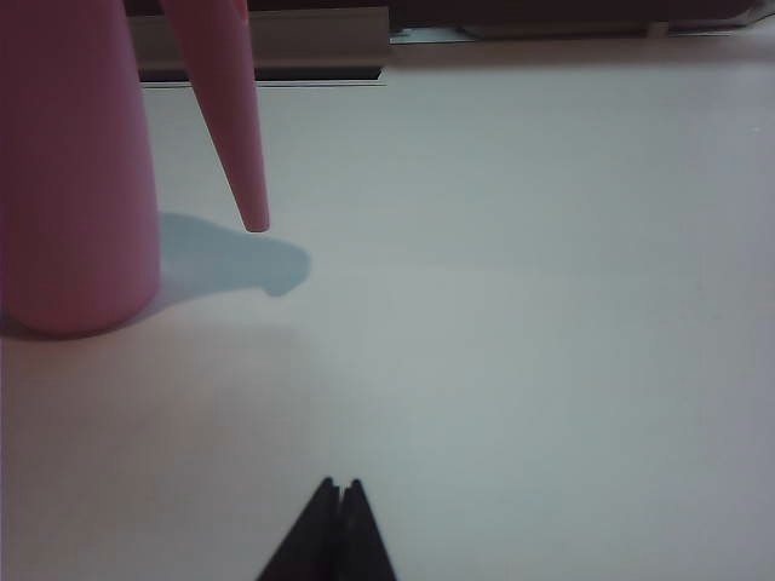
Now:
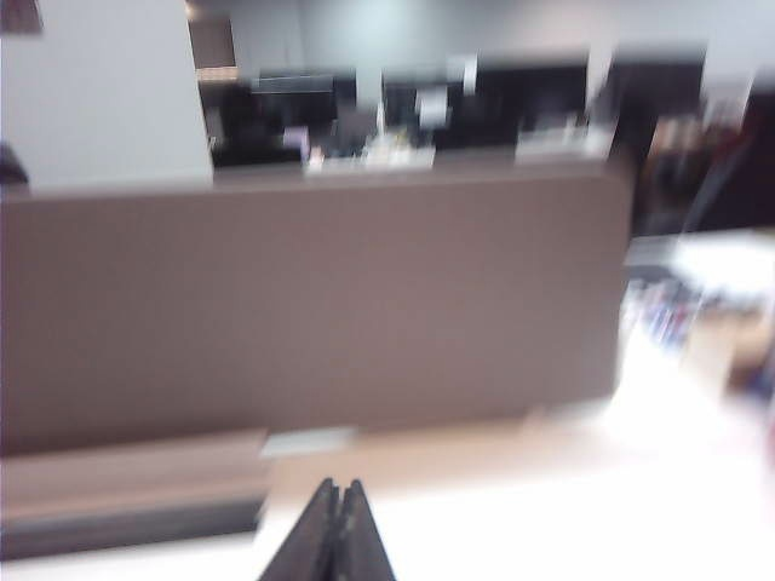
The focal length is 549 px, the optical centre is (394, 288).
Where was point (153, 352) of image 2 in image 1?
out of view
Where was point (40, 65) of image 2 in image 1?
out of view
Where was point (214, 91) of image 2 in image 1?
out of view
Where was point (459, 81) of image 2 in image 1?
out of view
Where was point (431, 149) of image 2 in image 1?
out of view
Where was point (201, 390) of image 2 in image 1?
out of view
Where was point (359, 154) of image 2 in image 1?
out of view
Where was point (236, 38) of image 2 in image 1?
out of view
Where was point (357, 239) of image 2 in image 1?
out of view
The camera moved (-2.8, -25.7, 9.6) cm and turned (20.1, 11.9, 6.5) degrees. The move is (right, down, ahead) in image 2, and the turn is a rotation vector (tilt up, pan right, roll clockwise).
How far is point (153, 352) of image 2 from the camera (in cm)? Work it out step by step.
In image 1: out of view, so can't triangulate
Depth ≈ 60.5 cm
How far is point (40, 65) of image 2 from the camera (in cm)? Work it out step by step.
In image 1: out of view, so can't triangulate
Depth ≈ 163.1 cm
